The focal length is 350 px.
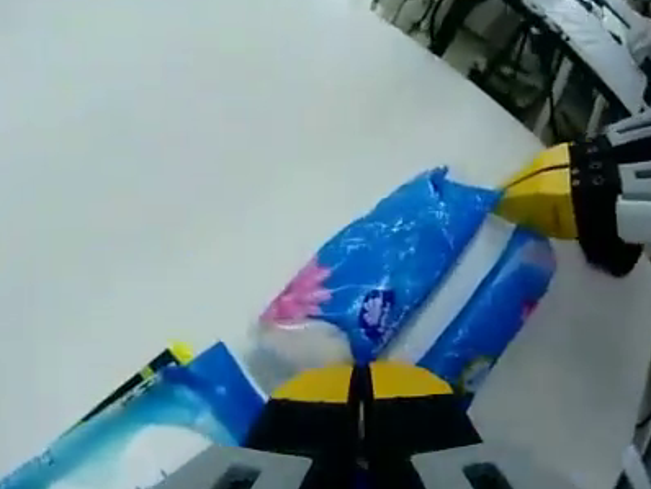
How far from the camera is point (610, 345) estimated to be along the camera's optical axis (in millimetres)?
218

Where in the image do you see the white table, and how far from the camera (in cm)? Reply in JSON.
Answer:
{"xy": [105, 130], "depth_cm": 20.2}

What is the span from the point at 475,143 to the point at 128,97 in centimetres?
29.7

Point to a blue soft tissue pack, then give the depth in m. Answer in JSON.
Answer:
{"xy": [375, 278], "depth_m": 0.126}

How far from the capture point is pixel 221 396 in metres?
0.13

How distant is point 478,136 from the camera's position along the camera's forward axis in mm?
285

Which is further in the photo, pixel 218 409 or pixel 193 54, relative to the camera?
pixel 193 54

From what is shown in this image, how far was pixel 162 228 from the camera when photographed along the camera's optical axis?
186 millimetres

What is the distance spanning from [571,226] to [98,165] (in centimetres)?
26.9

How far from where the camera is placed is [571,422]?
18.2 centimetres

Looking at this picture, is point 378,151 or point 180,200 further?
point 378,151

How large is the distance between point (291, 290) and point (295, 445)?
0.209ft

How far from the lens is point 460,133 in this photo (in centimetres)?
28.1

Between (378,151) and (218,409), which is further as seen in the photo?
(378,151)

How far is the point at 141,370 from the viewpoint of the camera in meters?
0.15

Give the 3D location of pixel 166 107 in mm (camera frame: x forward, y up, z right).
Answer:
(223, 98, -121)

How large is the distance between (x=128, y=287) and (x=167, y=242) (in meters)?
0.04

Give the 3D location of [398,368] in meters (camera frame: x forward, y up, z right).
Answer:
(0.099, -0.038, 0.021)

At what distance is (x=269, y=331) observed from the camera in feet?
0.58
